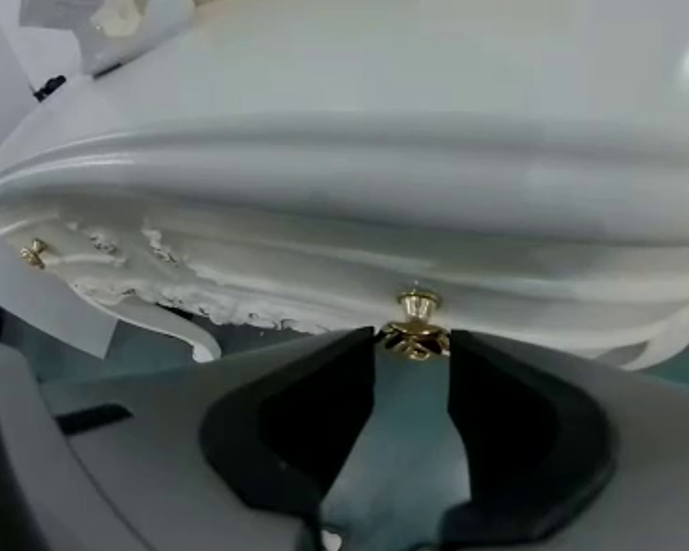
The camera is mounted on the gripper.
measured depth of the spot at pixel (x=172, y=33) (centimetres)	13.5
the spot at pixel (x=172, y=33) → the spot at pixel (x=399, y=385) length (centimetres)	79.1
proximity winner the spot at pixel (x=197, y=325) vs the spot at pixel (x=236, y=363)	spot at pixel (x=236, y=363)
